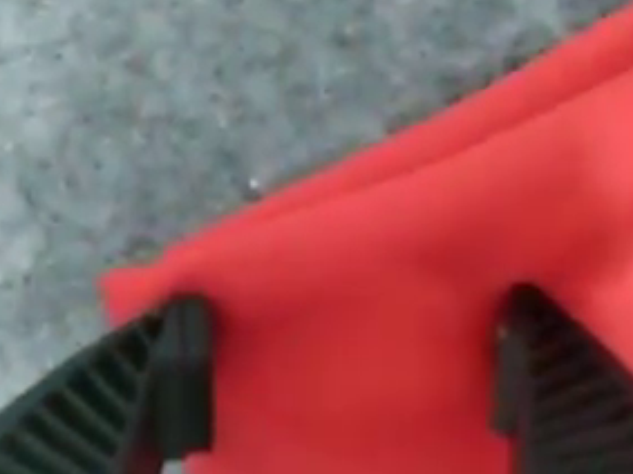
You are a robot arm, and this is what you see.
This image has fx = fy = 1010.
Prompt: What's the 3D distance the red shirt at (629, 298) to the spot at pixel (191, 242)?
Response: about 53 millimeters

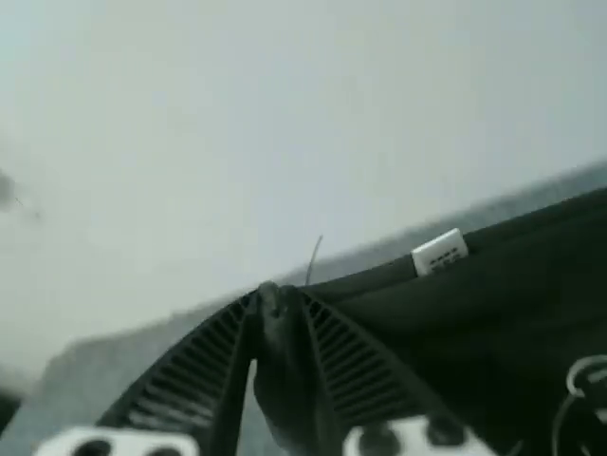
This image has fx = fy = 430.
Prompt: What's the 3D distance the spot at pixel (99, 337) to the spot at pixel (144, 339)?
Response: about 68 millimeters

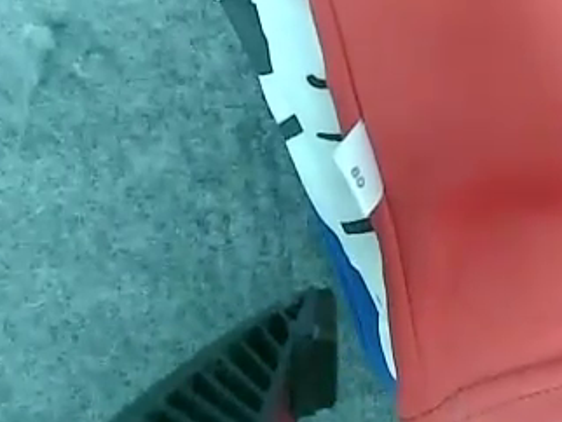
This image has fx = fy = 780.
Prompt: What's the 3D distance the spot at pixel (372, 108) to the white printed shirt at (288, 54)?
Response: about 31 millimeters

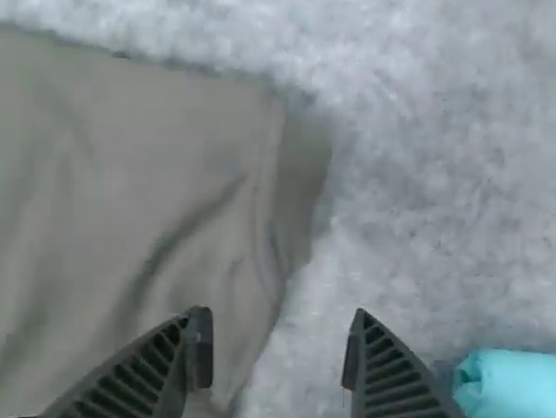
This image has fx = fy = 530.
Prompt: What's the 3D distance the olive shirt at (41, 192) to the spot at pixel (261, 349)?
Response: about 107 millimeters

